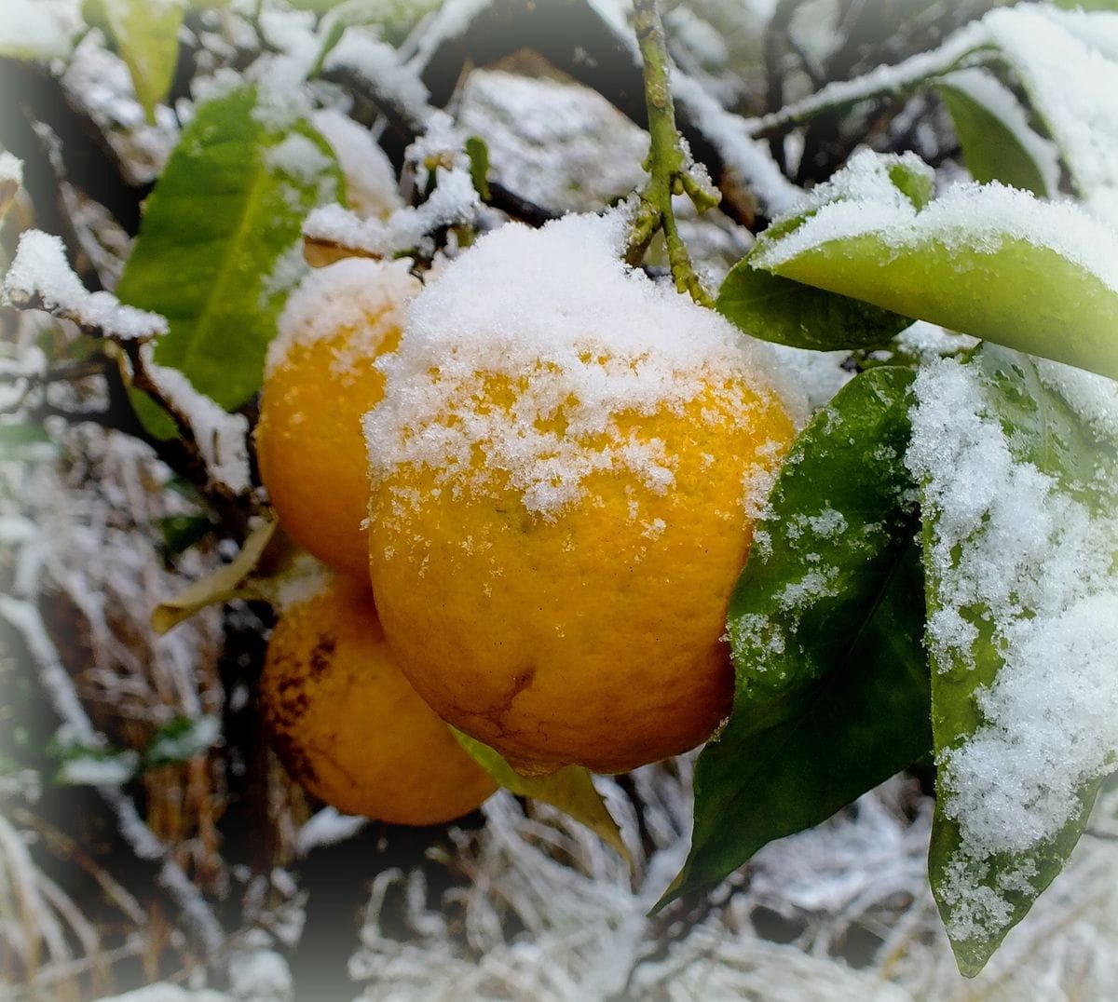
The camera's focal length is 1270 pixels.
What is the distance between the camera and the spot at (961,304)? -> 192 millimetres.
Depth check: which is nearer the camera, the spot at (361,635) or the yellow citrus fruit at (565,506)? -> The yellow citrus fruit at (565,506).
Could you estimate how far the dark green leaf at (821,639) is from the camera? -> 209 millimetres.
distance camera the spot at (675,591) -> 203 millimetres.
